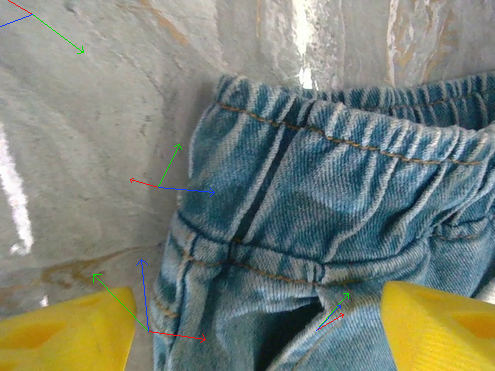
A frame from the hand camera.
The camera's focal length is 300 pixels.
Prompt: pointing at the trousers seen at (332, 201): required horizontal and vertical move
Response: Right 2.8 cm / up 1.9 cm.

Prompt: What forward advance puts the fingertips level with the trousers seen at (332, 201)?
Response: About 2.8 cm.

